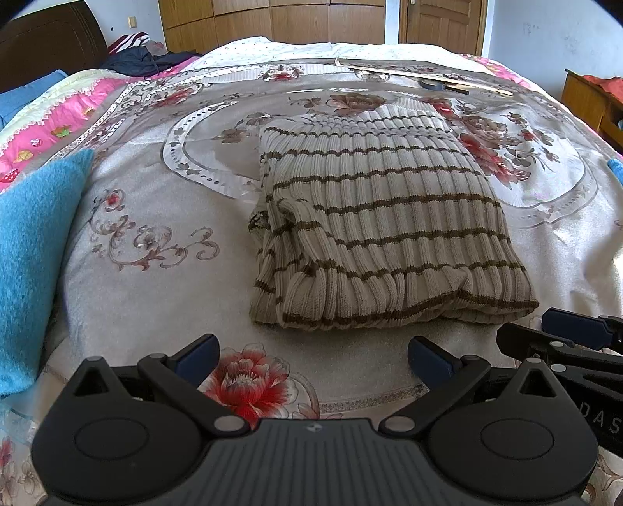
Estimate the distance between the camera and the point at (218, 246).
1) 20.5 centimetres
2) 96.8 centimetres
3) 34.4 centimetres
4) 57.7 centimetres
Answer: 1
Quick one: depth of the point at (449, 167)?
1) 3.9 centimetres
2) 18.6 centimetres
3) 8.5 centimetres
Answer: 2
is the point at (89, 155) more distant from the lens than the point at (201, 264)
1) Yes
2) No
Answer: 1
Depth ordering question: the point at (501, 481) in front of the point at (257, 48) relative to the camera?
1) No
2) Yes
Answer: 2
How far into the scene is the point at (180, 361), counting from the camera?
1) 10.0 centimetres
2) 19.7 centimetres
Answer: 1
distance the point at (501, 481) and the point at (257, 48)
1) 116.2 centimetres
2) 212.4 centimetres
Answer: 1
